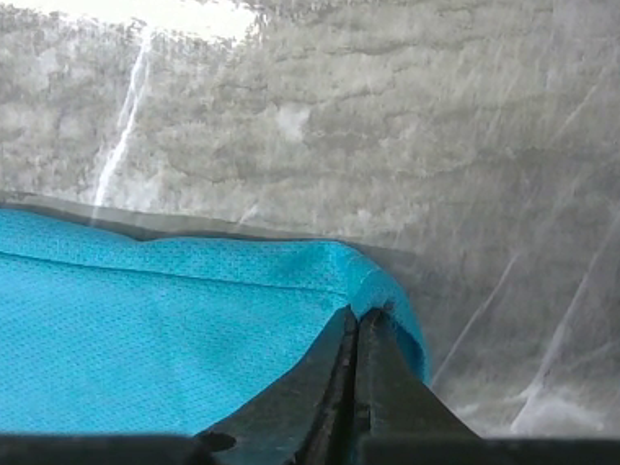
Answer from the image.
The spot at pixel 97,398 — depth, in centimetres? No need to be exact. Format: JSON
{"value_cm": 17}

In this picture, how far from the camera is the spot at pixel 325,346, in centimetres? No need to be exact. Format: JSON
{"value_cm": 12}

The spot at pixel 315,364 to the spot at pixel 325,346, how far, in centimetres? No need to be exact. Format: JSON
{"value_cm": 1}

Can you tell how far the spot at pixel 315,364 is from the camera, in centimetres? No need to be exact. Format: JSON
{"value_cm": 11}

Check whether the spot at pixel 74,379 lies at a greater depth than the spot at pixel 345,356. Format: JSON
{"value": true}

